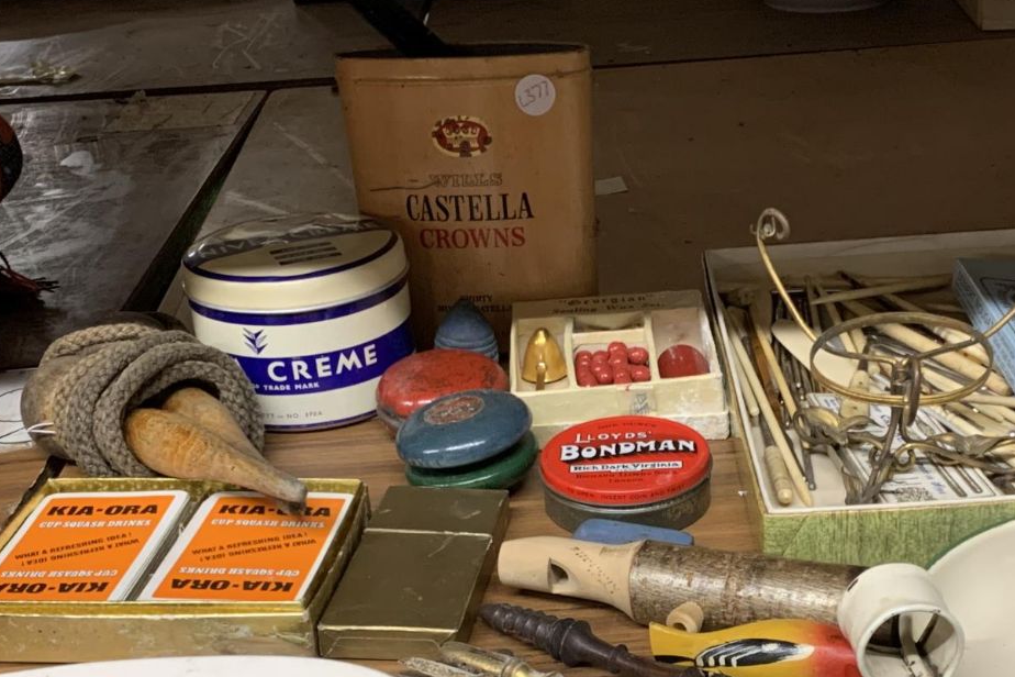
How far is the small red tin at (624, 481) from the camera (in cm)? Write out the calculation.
Edges: (539, 473), (711, 473)
Actual span ≈ 8.9 cm
Apparent span = 711 − 539 = 172 px
Focal length ≈ 1500 px
Distance = focal length × actual span / apparent span = 1500 × 8.9 / 172 = 77.6 cm
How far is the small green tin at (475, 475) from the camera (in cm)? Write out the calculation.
Edges: (408, 482), (537, 446)
Actual span ≈ 7.1 cm
Apparent span = √((537 − 408)² + (482 − 446)²) = 134 px
Distance = focal length × actual span / apparent span = 1500 × 7.1 / 134 = 79.5 cm
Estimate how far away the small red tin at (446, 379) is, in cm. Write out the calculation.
Edges: (376, 411), (502, 367)
Actual span ≈ 7.7 cm
Apparent span = √((502 − 376)² + (411 − 367)²) = 133 px
Distance = focal length × actual span / apparent span = 1500 × 7.7 / 133 = 86.8 cm
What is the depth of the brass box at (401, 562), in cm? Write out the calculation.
Edges: (319, 651), (506, 495)
Actual span ≈ 11.6 cm
Apparent span = √((506 − 319)² + (651 − 495)²) = 244 px
Distance = focal length × actual span / apparent span = 1500 × 11.6 / 244 = 71.3 cm
